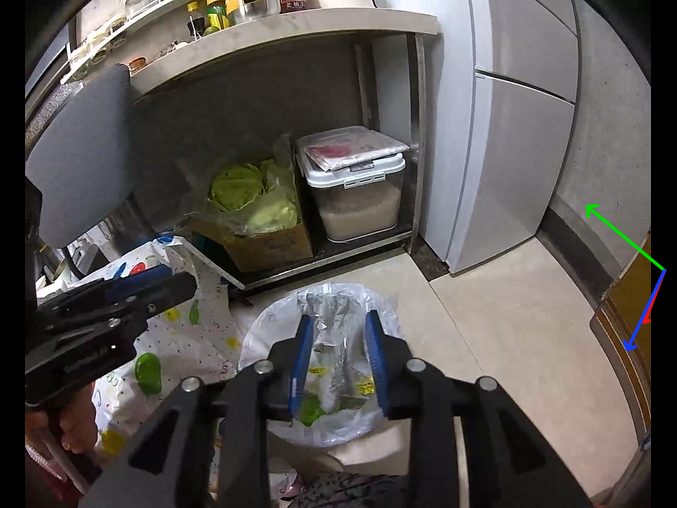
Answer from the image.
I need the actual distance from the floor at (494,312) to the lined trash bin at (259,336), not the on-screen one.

644 millimeters

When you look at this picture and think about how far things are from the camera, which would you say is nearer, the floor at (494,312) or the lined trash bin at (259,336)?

the lined trash bin

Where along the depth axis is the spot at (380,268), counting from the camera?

783 millimeters

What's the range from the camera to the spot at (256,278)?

681 millimeters

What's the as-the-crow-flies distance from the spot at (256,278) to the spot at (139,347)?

504 millimeters

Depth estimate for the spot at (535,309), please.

573 millimeters

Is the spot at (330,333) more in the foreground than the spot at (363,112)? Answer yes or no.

yes

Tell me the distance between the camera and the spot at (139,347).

180 millimeters

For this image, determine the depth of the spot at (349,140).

651 millimeters

